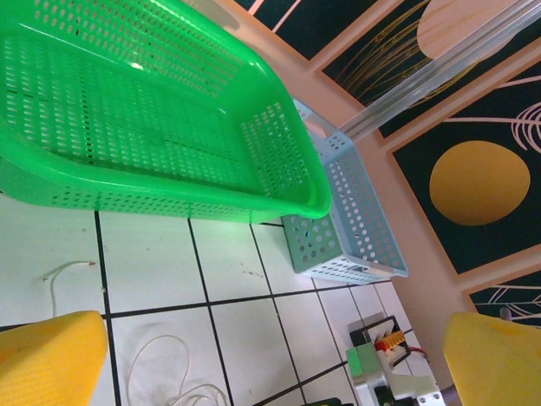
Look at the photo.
Along the viewing direction, how far away is point 244,11? Measure in mm.
Roughly 513 mm.
If I'm looking through this camera, how far away is point 437,330? Measure in mm.
Somewhere near 705 mm.
Point 393,106 is further than point 193,389 by how much? Measure in mm.
That's about 532 mm.
